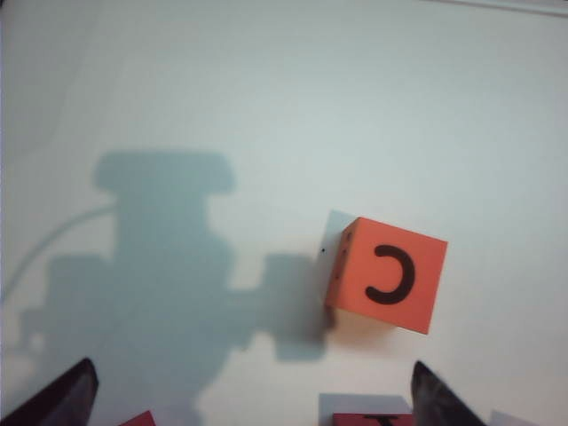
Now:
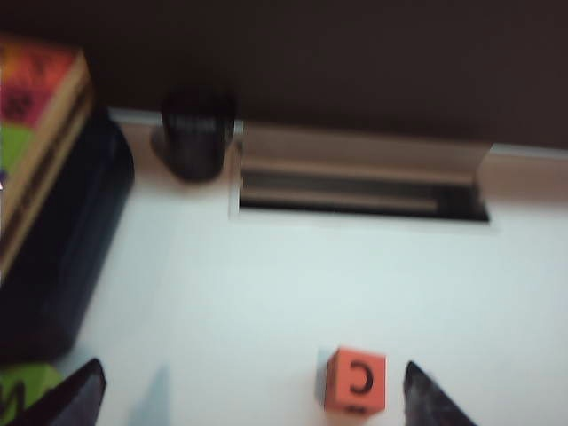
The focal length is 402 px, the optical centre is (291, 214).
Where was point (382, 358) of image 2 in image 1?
[440, 244]
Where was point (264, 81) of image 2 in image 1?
out of view
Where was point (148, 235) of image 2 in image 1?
out of view
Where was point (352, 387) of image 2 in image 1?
[373, 289]
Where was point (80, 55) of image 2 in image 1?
out of view
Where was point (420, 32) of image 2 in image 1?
out of view
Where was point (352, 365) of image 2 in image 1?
[379, 251]
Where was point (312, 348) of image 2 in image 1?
[320, 209]
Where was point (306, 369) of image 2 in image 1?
[305, 241]
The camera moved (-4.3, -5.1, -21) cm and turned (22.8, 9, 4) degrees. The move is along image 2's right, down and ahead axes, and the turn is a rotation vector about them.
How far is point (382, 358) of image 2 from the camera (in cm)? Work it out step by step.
In image 1: (440, 244)
Lens distortion: small
Corrected for the turn = (440, 244) rotated by (-22.8, -9, -4) degrees = (391, 404)
Shift in y = 404 - 358 = 46 px
Pixels from centre = 404 - 214 = 190 px
Depth = (focal length · move down - pixels from centre · move ahead) / shift = (402 · (-5.1) - 190 · (-21)) / 46 = (-2050.2 - (-3990)) / 46 = 1939.8 / 46 = 42.2 cm
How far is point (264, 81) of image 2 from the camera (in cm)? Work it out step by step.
In image 1: out of view, so can't triangulate
Estimated depth ≈ 52.6 cm
